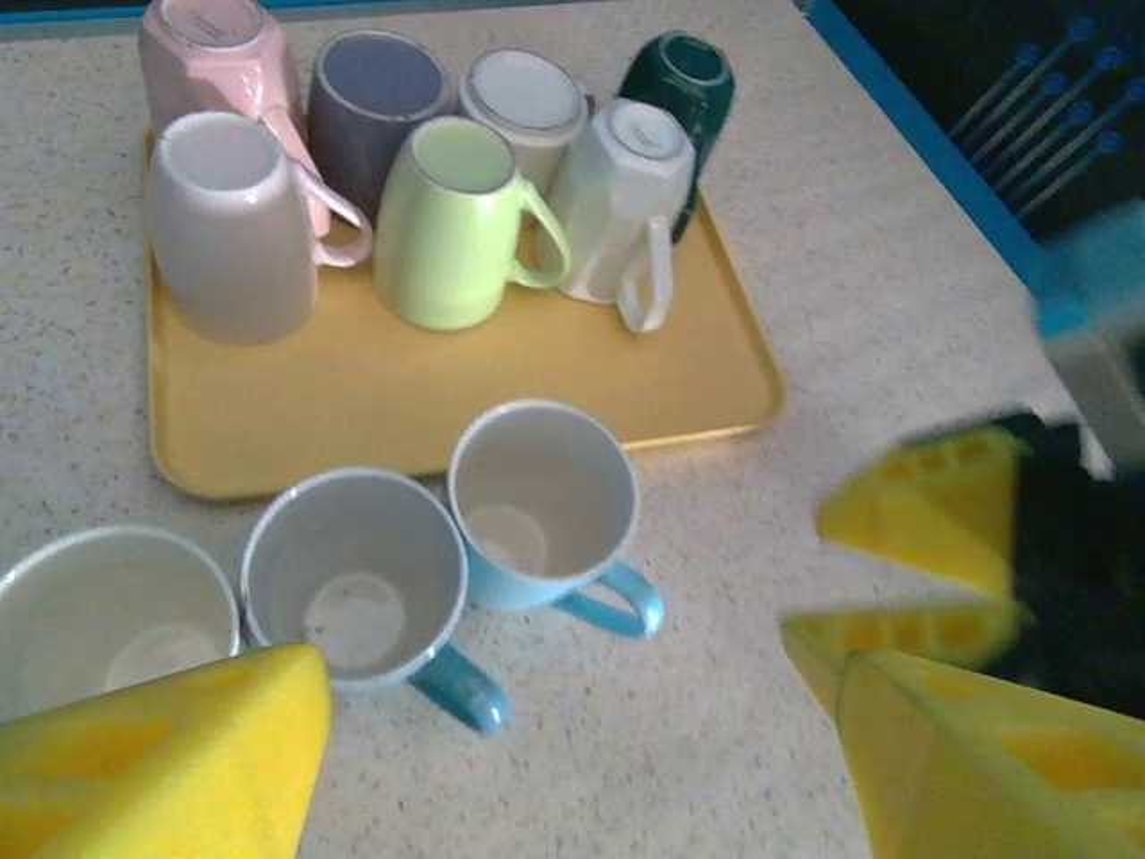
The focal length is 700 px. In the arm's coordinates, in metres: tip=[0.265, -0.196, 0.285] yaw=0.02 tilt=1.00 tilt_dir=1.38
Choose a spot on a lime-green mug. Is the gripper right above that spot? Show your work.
Lime-green mug: pixel (455, 197)
Going straight down, the gripper lands at: (403, 768)
Gap right in the picture ≈ -0.015 m, after correcting for the viewing angle (in raw pixels, the point is right of the landing spot)
Gap up in the picture ≈ 0.253 m
Picture right, in the arm's axes = (cos(yaw), sin(yaw)) = (cos(0.02), sin(0.02)) = (1.000, 0.020)
Picture up, in the arm's axes = (-sin(yaw), cos(yaw)) = (-0.020, 1.000)
Move = gap right × picture right + gap up × picture up = -0.015 × (1.000, 0.020) + 0.253 × (-0.020, 1.000) = (-0.020, 0.253) m
Target = tip + move = (0.265, -0.196) + (-0.020, 0.253) = (0.245, 0.057) m
Distance to move = √((-0.020)² + 0.253²) = 0.254 m
Lined up (within 0.02 m)? 0.254 ≥ 0.02, so no
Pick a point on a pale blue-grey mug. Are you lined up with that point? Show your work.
Pale blue-grey mug: pixel (542, 482)
Going straight down, the gripper lands at: (403, 768)
Gap right in the picture ≈ 0.051 m
Gap up in the picture ≈ 0.132 m
Picture right, in the arm's axes = (cos(yaw), sin(yaw)) = (cos(0.02), sin(0.02)) = (1.000, 0.020)
Picture up, in the arm's axes = (-sin(yaw), cos(yaw)) = (-0.020, 1.000)
Move = gap right × picture right + gap up × picture up = 0.051 × (1.000, 0.020) + 0.132 × (-0.020, 1.000) = (0.048, 0.133) m
Target = tip + move = (0.265, -0.196) + (0.048, 0.133) = (0.313, -0.063) m
Distance to move = √(0.048² + 0.133²) = 0.141 m
Lined up (within 0.02 m)? 0.141 ≥ 0.02, so no
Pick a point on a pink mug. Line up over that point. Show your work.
Pink mug: pixel (212, 54)
Going straight down, the gripper lands at: (403, 768)
Gap right in the picture ≈ -0.138 m
Gap up in the picture ≈ 0.301 m
Picture right, in the arm's axes = (cos(yaw), sin(yaw)) = (cos(0.02), sin(0.02)) = (1.000, 0.020)
Picture up, in the arm's axes = (-sin(yaw), cos(yaw)) = (-0.020, 1.000)
Move = gap right × picture right + gap up × picture up = -0.138 × (1.000, 0.020) + 0.301 × (-0.020, 1.000) = (-0.144, 0.298) m
Target = tip + move = (0.265, -0.196) + (-0.144, 0.298) = (0.121, 0.102) m
Distance to move = √((-0.144)² + 0.298²) = 0.331 m
Lined up before moving (within 0.02 m)? 0.331 ≥ 0.02, so no
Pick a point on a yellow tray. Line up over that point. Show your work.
Yellow tray: pixel (364, 389)
Going straight down, the gripper lands at: (403, 768)
Gap right in the picture ≈ -0.046 m
Gap up in the picture ≈ 0.195 m
Picture right, in the arm's axes = (cos(yaw), sin(yaw)) = (cos(0.02), sin(0.02)) = (1.000, 0.020)
Picture up, in the arm's axes = (-sin(yaw), cos(yaw)) = (-0.020, 1.000)
Move = gap right × picture right + gap up × picture up = -0.046 × (1.000, 0.020) + 0.195 × (-0.020, 1.000) = (-0.050, 0.194) m
Target = tip + move = (0.265, -0.196) + (-0.050, 0.194) = (0.215, -0.002) m
Distance to move = √((-0.050)² + 0.194²) = 0.200 m
Lined up before moving (within 0.02 m)? 0.200 ≥ 0.02, so no
